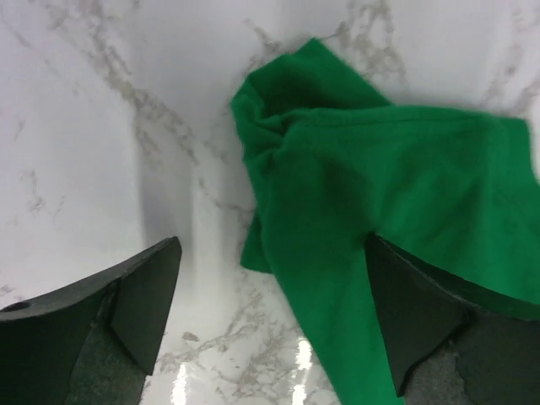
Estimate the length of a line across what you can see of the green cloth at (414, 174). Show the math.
True size ≈ 11.7 cm
Edges: (275, 275), (495, 116)
Size in the image = √((495 - 275)² + (275 - 116)²) = 271 px
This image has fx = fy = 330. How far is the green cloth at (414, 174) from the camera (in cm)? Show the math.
Depth = focal length · true size / size in the image = 330 · 11.7 / 271 = 14.2 cm
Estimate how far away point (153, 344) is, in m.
0.12
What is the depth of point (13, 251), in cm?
14.7
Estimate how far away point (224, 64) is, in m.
0.13
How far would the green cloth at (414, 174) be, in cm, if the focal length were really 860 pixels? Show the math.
Depth = focal length · true size / size in the image = 860 · 11.7 / 271 = 37.1 cm
